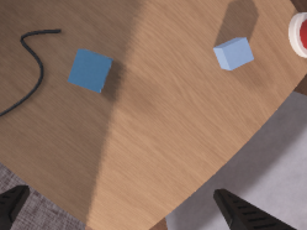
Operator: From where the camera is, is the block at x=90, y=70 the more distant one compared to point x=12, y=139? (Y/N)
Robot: N
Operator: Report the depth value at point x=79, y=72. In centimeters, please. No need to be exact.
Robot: 31
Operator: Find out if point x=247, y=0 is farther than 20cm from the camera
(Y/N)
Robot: Y
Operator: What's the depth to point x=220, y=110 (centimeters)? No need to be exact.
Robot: 41
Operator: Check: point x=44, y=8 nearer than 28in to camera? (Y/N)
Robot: Y
